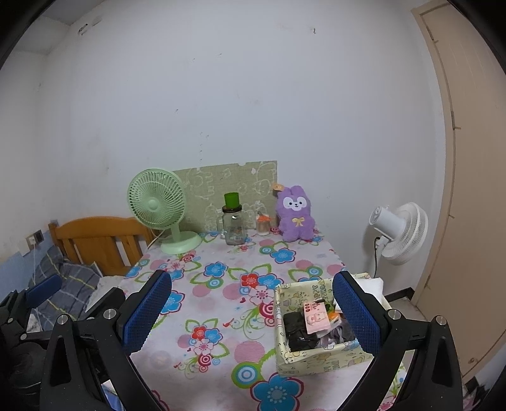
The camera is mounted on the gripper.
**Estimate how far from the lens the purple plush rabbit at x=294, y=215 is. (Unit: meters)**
0.696 meters or so.

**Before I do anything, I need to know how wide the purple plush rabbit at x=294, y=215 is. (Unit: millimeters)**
129 millimeters wide.

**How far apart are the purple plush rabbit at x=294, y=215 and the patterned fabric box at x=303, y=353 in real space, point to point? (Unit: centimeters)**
The distance is about 53.4 centimeters.

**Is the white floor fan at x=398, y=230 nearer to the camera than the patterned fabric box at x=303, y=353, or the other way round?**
Pretty sure it's the patterned fabric box.

